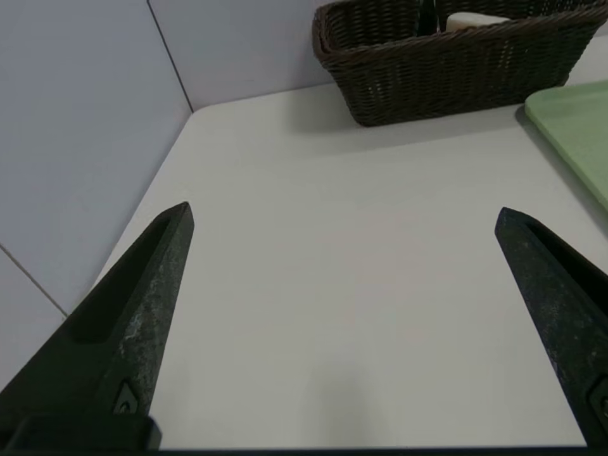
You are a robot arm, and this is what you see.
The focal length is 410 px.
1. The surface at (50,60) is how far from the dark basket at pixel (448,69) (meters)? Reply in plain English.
Somewhere around 0.370 m.
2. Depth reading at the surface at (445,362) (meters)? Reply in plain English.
I'd say 0.246 m.
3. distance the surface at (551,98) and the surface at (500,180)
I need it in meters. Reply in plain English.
Best guess: 0.142 m.
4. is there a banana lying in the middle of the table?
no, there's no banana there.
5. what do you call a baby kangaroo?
a joey
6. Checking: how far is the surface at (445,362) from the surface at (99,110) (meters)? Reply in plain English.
Estimated: 0.394 m.
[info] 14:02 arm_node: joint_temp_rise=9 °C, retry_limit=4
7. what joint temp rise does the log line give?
the joint temp rise is 9 °C.
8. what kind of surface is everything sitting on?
a plain white tabletop
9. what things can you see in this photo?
a woven basket, a green tray-like object, gripper fingers
